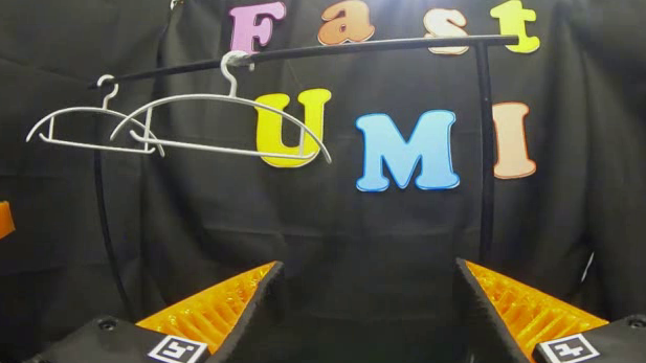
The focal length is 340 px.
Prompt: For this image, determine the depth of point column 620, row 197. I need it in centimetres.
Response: Depth: 66.2 cm.

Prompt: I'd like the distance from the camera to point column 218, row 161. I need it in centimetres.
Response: 120.5 cm, roughly.

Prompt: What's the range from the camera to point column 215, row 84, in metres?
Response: About 1.255 m.

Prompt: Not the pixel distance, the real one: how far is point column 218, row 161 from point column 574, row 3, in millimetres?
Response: approx 1505 mm

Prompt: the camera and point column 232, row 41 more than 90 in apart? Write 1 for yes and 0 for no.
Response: 0

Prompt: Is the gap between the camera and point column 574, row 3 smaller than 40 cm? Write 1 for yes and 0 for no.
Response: 0

